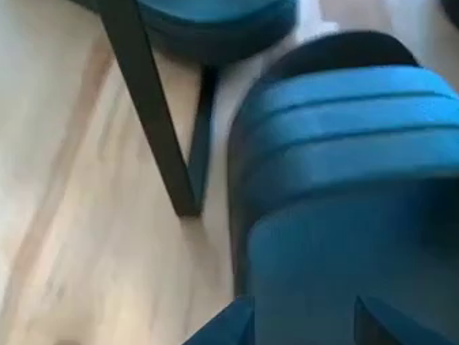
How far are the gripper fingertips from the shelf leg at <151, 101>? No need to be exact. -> 8 cm
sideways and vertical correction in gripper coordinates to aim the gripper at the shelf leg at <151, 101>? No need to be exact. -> 5 cm to the left; 5 cm up
